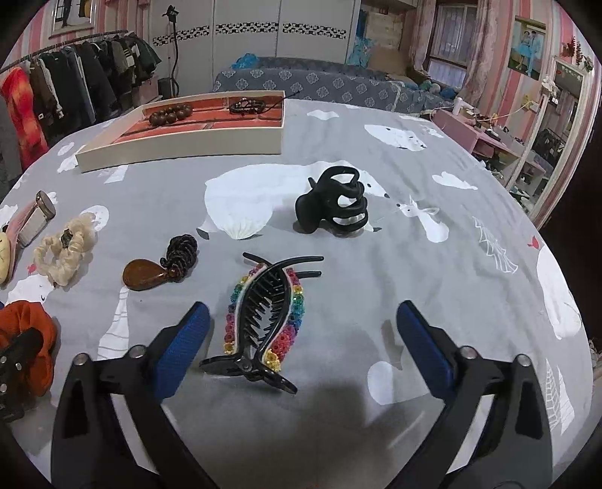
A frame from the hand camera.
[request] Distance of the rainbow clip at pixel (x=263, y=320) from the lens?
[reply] The rainbow clip at pixel (x=263, y=320) sits about 11.8 cm away.
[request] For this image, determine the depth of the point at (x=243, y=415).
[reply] Roughly 8.7 cm.
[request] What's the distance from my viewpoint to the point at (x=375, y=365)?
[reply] Around 10.8 cm.
